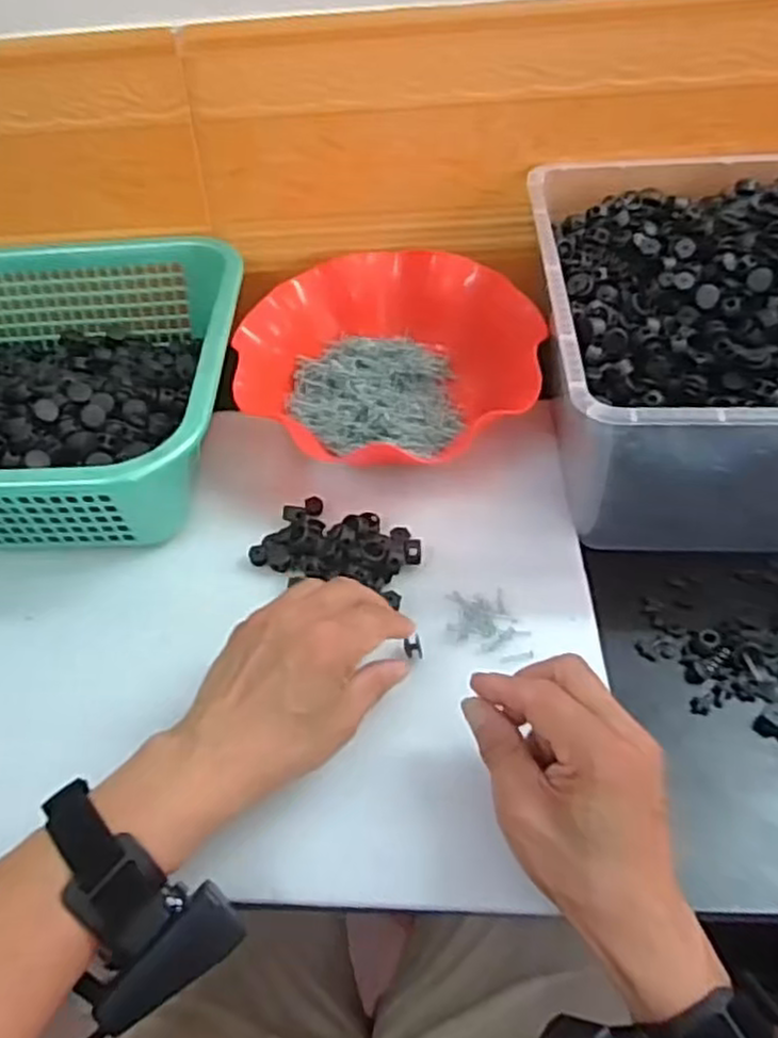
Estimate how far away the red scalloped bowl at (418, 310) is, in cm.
60.3
